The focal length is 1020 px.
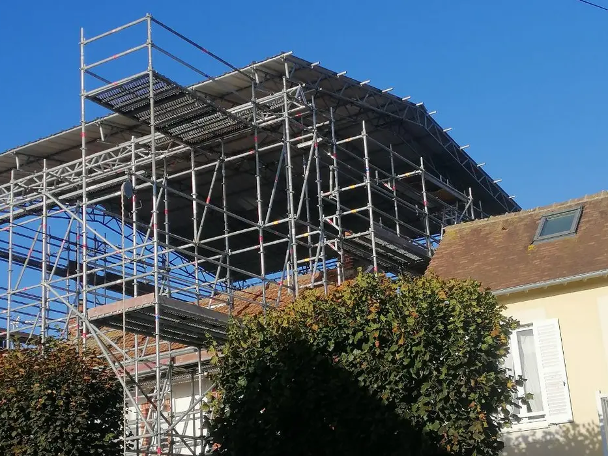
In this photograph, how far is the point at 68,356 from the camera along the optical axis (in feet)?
54.4

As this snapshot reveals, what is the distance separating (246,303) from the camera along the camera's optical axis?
852 inches

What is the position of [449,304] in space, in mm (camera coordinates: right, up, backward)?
(1955, -1030, -13714)

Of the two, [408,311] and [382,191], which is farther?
[382,191]

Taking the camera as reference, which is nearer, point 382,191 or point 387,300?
point 387,300

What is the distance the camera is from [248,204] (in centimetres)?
2539

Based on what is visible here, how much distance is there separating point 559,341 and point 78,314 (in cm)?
788

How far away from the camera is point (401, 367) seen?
13.4 meters

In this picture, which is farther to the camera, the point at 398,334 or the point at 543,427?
the point at 543,427

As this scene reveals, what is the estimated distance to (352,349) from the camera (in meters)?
13.9

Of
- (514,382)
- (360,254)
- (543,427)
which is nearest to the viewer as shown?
(514,382)

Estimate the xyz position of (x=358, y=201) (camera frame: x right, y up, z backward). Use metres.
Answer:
(1.39, 0.67, -25.97)

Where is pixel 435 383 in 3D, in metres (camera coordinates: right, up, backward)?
(1.70, -2.01, -13.18)

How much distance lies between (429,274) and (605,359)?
3163 millimetres

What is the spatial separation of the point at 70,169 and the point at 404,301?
12.0 meters

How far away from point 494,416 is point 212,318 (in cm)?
556

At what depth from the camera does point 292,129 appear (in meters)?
21.2

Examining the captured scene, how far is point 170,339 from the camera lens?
17677 mm

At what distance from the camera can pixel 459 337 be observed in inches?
526

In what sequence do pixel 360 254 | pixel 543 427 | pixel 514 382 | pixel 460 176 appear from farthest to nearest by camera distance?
pixel 460 176 > pixel 360 254 > pixel 543 427 > pixel 514 382

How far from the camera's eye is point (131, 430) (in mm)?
19586

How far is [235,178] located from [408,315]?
36.0 feet

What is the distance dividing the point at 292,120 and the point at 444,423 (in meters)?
8.72
